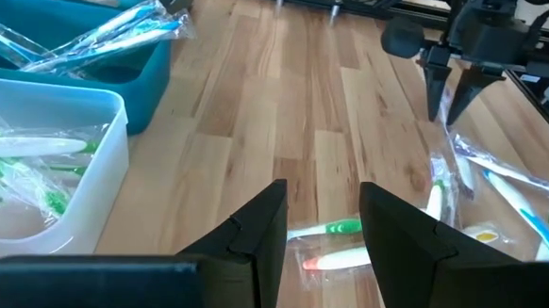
Test item: indicate whether the toothbrush at (516, 200) is located left or right of the gripper.

right

Relative to my fingertips, how far to the side is the blue bin at (51, 21)? (in inches)

left 10.8

What's the remaining forward stroke to the toothbrush at (516, 200)? (in inches) Digits only.

7.0

I want to know how far the blue bin at (51, 21) is from the camera. (in inches) Digits only.

12.7

